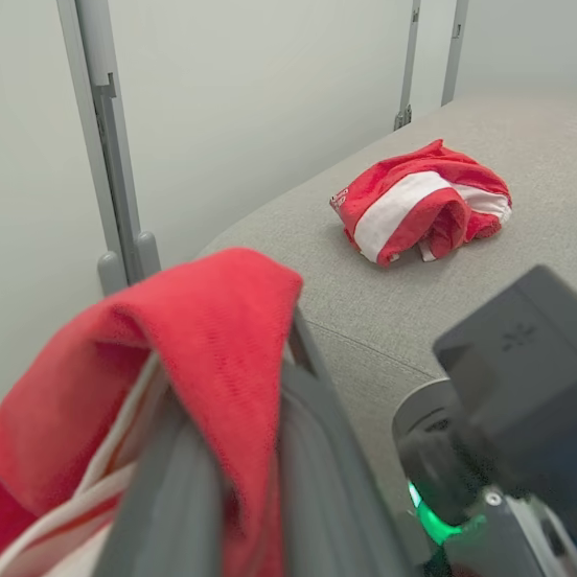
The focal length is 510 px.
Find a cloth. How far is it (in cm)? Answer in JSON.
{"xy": [428, 199], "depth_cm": 46.2}
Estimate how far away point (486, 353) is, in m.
0.094
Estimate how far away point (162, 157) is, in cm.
83.9
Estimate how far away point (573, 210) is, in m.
0.585
